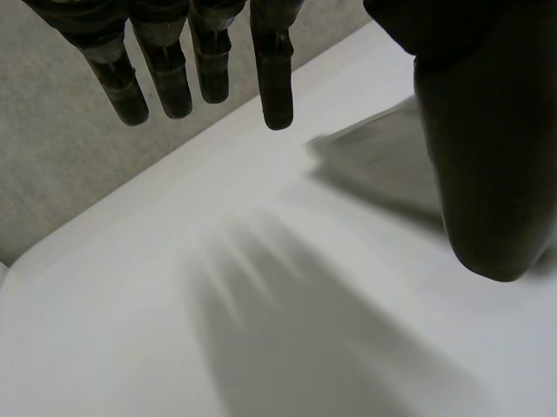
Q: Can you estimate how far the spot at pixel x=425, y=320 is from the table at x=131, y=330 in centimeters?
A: 22.9
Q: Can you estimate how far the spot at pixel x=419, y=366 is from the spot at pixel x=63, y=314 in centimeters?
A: 35.0
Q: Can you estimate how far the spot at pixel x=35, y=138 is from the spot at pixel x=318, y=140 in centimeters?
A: 44.6
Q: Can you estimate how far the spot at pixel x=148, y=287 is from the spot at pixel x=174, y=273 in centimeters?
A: 2.8
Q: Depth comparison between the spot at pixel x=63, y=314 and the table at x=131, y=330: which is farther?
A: spot at pixel x=63, y=314
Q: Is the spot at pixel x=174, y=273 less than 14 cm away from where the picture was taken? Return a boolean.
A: false
